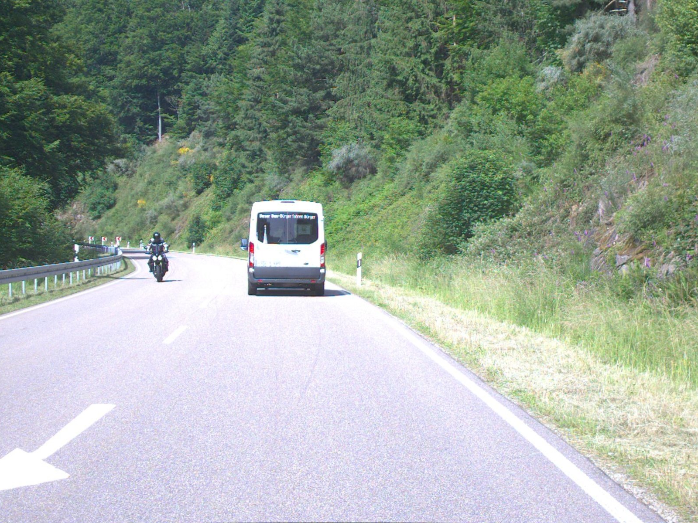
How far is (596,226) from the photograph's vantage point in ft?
140

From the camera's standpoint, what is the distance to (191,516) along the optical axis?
8129mm

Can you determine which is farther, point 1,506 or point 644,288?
point 644,288

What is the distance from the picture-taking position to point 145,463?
998cm

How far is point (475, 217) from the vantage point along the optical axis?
5173 centimetres

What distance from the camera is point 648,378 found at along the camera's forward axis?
16084 millimetres

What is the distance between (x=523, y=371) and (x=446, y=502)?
768 cm

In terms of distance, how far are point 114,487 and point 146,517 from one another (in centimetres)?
109

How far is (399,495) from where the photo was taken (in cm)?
889

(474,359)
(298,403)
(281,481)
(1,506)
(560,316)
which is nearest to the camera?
(1,506)

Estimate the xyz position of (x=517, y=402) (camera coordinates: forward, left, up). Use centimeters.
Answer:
(1407, -158, -131)

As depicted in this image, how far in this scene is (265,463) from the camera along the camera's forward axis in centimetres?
1012

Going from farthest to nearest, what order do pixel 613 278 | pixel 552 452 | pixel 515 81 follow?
pixel 515 81
pixel 613 278
pixel 552 452

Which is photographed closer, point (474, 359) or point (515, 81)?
point (474, 359)

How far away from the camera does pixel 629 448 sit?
10.8m

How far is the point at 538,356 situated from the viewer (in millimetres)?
19000

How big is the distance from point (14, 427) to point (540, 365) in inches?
294

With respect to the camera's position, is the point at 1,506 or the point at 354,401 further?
the point at 354,401

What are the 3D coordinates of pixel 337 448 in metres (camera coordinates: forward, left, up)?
(10.89, 0.09, -1.35)

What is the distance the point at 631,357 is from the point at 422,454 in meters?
8.51

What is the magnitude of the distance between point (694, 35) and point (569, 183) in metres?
5.90

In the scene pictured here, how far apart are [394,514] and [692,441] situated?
3.96 m

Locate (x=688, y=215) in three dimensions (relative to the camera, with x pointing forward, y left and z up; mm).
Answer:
(30935, -6999, 955)
